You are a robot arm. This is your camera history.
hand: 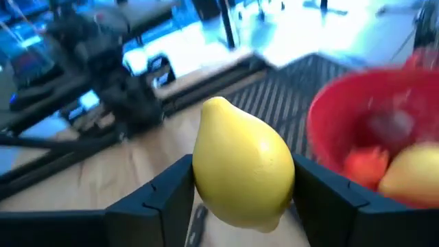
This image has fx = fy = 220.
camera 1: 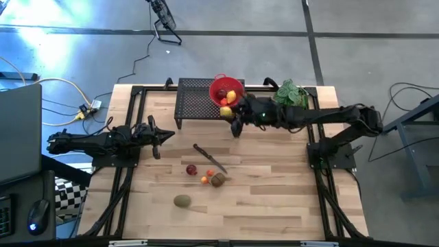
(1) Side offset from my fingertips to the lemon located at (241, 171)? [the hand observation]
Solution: 0.4 centimetres to the left to line up with the lemon located at (241, 171).
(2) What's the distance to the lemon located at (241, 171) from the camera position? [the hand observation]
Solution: The depth is 8.3 centimetres.
